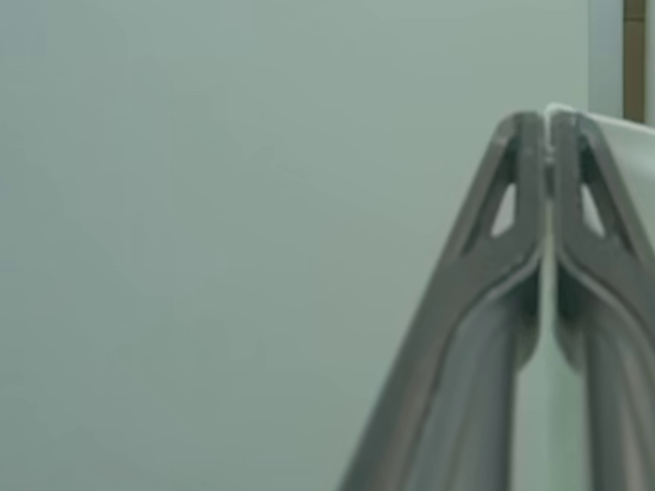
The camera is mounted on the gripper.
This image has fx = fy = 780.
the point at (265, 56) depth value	577 millimeters.
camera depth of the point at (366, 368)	614 millimeters.
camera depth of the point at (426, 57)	572 millimeters.
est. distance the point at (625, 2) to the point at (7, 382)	531 millimeters.
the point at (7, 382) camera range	626 millimeters.
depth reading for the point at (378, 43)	573 millimeters.
